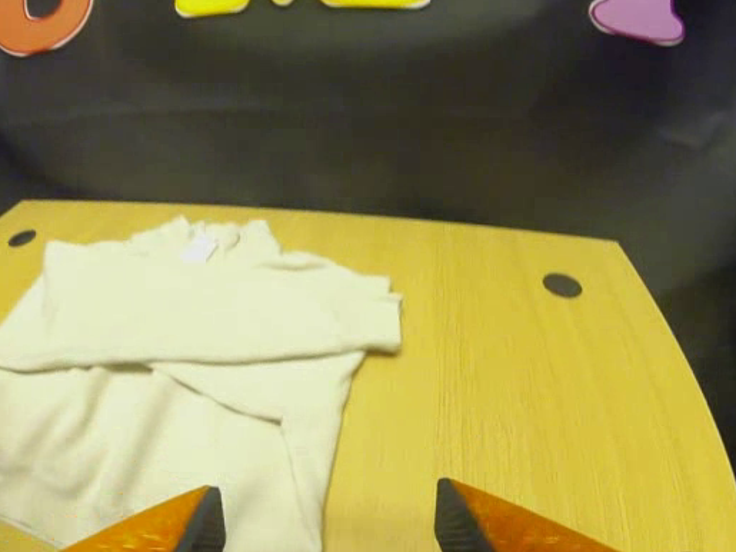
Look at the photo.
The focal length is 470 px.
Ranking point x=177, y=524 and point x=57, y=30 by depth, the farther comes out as point x=57, y=30.
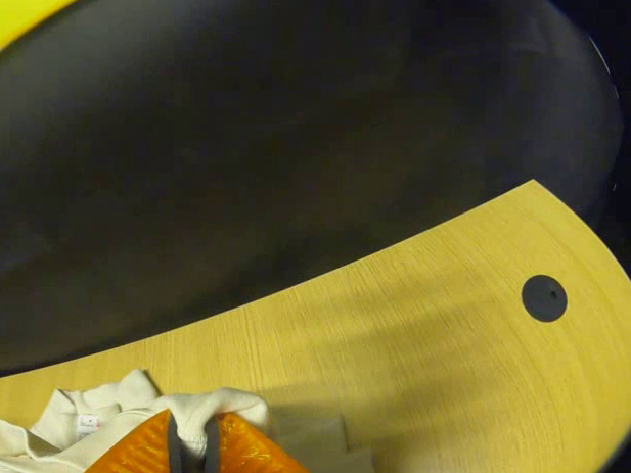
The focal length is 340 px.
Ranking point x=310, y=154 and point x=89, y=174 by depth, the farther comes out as point x=310, y=154.
